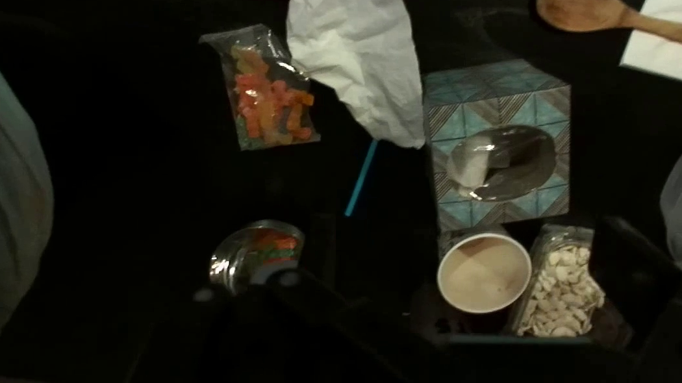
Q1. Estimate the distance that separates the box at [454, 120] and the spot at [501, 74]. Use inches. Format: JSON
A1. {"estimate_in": 3.1}

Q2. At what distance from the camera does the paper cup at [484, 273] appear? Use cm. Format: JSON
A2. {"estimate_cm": 48.2}

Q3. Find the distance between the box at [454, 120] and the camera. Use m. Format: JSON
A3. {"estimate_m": 0.368}

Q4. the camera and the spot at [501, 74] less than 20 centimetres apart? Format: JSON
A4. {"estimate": false}

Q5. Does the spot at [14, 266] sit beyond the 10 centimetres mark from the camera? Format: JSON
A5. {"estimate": true}

